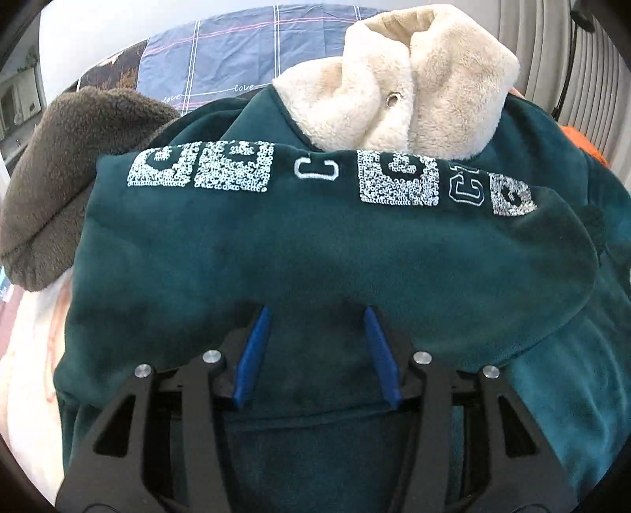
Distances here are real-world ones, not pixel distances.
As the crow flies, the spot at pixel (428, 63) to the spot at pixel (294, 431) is 27.3 cm.
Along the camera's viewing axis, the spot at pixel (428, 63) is 14.0 cm out.
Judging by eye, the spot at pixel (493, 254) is 13.7 cm from the camera.
